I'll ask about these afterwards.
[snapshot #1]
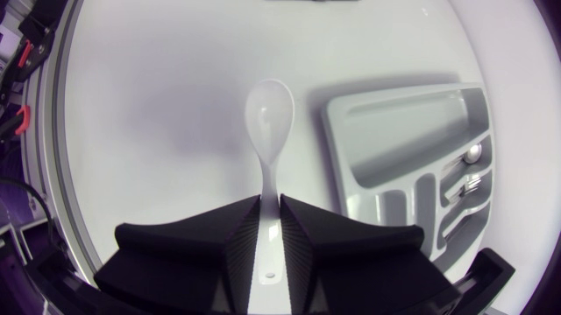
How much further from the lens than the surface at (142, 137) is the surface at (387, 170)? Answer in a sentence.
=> The surface at (387, 170) sits deeper in the scene than the surface at (142, 137), by 2.8 cm.
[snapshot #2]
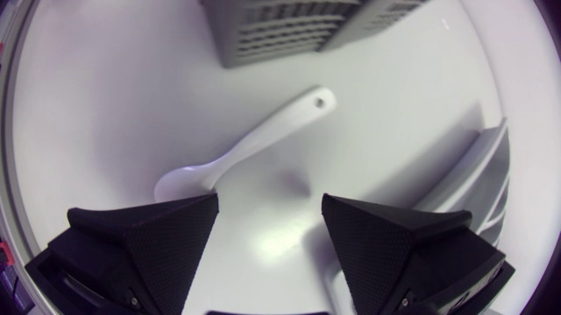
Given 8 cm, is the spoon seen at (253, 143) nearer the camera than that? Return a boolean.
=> False
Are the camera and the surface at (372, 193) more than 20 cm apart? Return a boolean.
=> False
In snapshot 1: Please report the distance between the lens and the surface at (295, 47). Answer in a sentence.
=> The picture puts the surface at (295, 47) at a depth of 18.5 cm.
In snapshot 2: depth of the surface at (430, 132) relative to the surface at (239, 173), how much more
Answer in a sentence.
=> From the viewpoint, the surface at (430, 132) is farther than the surface at (239, 173) by approximately 3.4 cm.
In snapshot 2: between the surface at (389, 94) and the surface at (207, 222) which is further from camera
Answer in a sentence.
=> Checking the surface at (389, 94) against the surface at (207, 222), the farther from the camera turns out to be the surface at (389, 94).
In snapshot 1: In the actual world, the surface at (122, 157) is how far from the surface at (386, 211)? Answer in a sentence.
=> The 3D distance between the surface at (122, 157) and the surface at (386, 211) comes to 28.2 cm.
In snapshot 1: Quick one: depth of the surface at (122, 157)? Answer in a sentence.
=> Looking through the camera, the surface at (122, 157) is about 15.3 cm away.
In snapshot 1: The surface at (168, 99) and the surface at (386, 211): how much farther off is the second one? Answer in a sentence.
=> The surface at (386, 211) is farther from the camera than the surface at (168, 99) by 2.7 cm.
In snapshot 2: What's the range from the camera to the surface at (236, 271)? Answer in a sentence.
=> Along the camera's viewing axis, the surface at (236, 271) is 11.5 cm out.
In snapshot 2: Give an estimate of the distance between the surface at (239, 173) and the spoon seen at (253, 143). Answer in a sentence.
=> A string stretched from the surface at (239, 173) to the spoon seen at (253, 143) would measure 2.0 cm.
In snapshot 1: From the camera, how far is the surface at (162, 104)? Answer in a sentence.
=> The surface at (162, 104) lies at roughly 16.2 cm from the camera.
